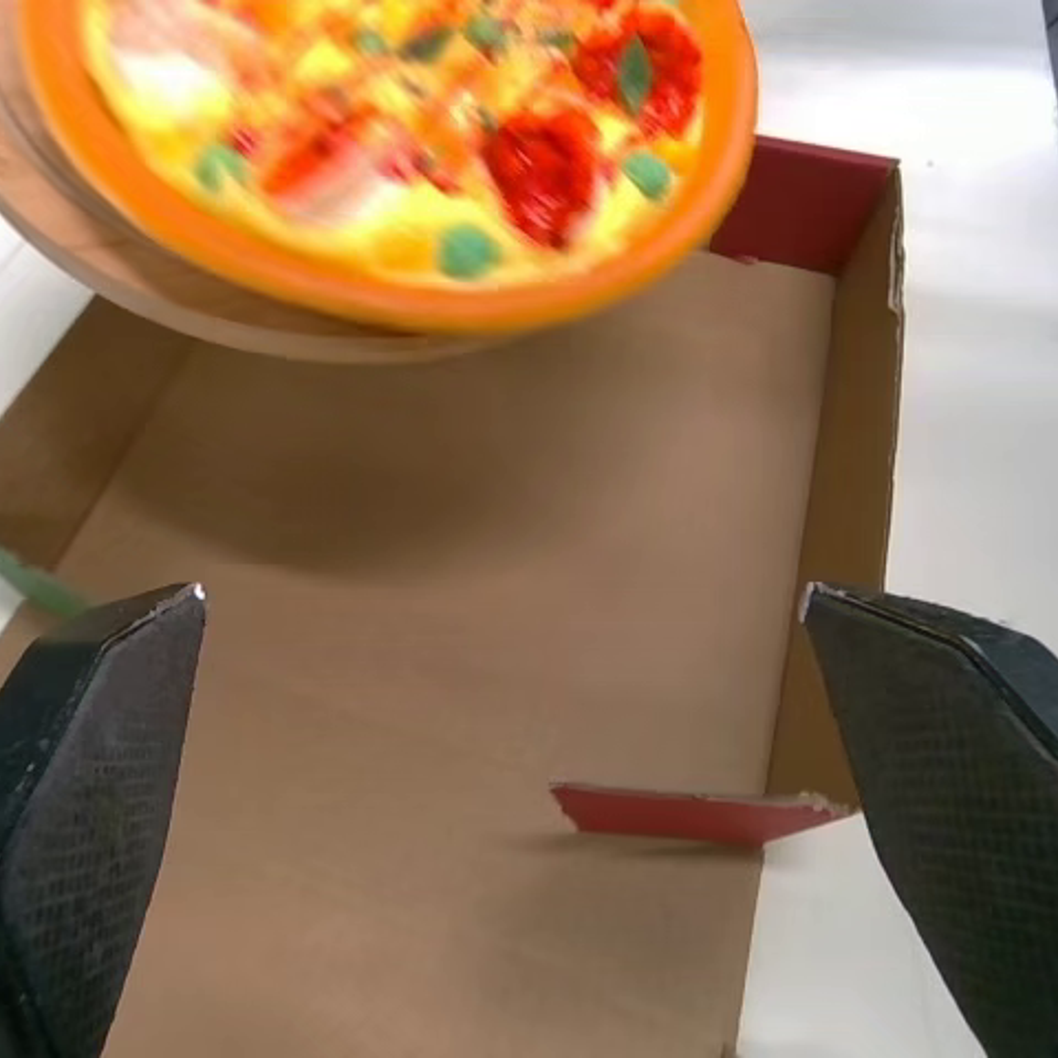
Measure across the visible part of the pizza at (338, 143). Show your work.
Actual size ≈ 12.8 cm
Edge pixels: (133, 143), (697, 143)
Size in the image = 697 − 133 = 564 px
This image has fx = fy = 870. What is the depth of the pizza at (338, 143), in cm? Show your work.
Distance = focal length × actual size ÷ size in the image = 870 × 12.8 ÷ 564 = 19.7 cm
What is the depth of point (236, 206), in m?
0.178
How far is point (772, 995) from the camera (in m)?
0.207
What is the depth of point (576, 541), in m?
0.267
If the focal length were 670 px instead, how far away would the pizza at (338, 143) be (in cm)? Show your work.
Distance = focal length × actual size ÷ size in the image = 670 × 12.8 ÷ 564 = 15.2 cm
